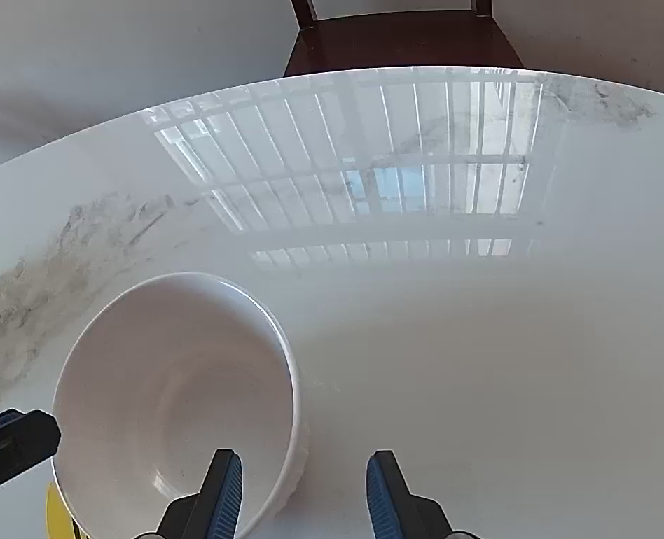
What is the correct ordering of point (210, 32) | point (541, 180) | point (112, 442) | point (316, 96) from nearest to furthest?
point (112, 442) → point (541, 180) → point (316, 96) → point (210, 32)

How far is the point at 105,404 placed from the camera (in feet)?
0.558

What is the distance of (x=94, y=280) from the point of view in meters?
0.265

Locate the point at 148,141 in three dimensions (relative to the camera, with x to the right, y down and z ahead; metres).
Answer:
(-0.147, -0.112, 0.324)

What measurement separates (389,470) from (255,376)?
11.5 cm

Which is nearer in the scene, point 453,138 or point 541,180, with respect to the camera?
point 541,180

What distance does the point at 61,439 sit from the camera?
146 mm

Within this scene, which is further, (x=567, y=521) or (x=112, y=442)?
(x=112, y=442)

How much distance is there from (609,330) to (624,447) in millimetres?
57

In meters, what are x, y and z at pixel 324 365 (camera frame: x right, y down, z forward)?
(-0.003, 0.045, 0.201)

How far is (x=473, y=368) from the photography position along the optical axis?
18.5 cm

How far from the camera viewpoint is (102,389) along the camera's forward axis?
0.556 feet

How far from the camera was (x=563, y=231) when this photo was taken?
20.8 centimetres

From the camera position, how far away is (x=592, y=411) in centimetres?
16.2

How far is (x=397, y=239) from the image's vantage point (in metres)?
0.226

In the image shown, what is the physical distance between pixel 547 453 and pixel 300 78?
298 millimetres

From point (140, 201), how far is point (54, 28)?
2.768ft

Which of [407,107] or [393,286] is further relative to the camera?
[407,107]

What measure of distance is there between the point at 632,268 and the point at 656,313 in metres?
0.027

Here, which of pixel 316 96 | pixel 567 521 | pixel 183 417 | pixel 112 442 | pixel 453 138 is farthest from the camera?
pixel 316 96

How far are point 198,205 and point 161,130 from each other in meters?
0.108

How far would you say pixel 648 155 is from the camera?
0.221 metres

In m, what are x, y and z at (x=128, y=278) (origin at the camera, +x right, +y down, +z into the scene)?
(-0.130, 0.002, 0.256)
